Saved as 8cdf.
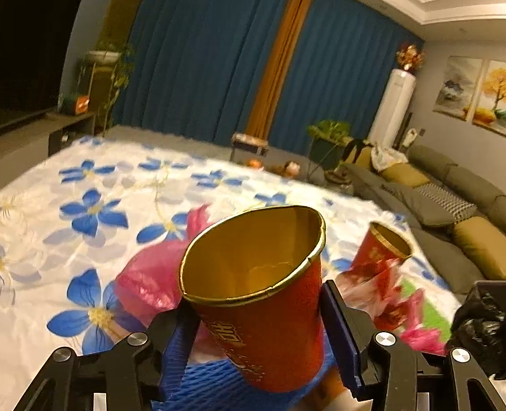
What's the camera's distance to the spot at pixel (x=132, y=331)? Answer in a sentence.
In this image, the depth of the spot at pixel (x=132, y=331) is roughly 0.19 m.
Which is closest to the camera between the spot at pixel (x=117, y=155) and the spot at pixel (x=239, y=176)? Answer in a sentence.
Comparing the spot at pixel (x=117, y=155) with the spot at pixel (x=239, y=176), the nearer to the camera is the spot at pixel (x=117, y=155).
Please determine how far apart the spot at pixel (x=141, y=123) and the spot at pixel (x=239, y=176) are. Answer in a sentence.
The vector from the spot at pixel (x=141, y=123) to the spot at pixel (x=239, y=176) has a length of 3.03 m.
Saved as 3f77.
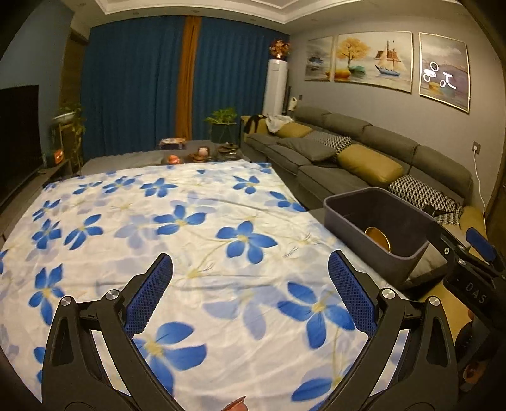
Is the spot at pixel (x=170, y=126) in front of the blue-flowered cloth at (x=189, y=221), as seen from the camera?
no
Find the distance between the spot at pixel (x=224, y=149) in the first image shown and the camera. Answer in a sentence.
The spot at pixel (x=224, y=149) in the first image shown sits 3.15 m from the camera.
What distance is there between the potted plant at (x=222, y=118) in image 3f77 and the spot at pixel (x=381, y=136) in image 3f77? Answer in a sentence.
The 3D distance between the potted plant at (x=222, y=118) in image 3f77 and the spot at pixel (x=381, y=136) in image 3f77 comes to 1.53 m.
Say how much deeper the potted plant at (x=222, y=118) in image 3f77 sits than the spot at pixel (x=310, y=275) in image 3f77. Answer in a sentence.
Behind the spot at pixel (x=310, y=275) in image 3f77, at a greater camera distance, sits the potted plant at (x=222, y=118) in image 3f77, by 1.10 m.
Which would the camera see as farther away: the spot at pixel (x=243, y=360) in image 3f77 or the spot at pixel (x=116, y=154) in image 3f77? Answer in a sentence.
Ranking the spot at pixel (x=243, y=360) in image 3f77 and the spot at pixel (x=116, y=154) in image 3f77 by depth, the farther comes out as the spot at pixel (x=116, y=154) in image 3f77.
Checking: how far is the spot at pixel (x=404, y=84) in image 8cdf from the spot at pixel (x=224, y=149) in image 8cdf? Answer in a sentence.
A string stretched from the spot at pixel (x=404, y=84) in image 8cdf to the spot at pixel (x=224, y=149) in image 8cdf would measure 2.40 m.
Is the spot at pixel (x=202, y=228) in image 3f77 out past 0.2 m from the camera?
yes
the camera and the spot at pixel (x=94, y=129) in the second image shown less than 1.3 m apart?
no
